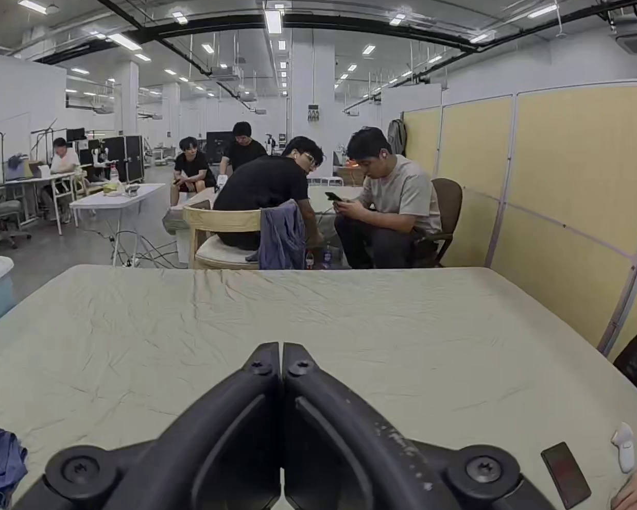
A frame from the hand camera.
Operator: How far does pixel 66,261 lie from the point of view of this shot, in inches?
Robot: About 82 inches
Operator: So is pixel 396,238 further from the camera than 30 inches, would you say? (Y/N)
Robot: Y
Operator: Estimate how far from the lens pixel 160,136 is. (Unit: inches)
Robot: About 270 inches
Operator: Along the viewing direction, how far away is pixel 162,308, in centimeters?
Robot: About 86 centimeters
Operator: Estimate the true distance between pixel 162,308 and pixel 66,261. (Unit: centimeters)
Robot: About 223 centimeters
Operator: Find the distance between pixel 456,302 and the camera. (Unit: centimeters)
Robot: About 99 centimeters
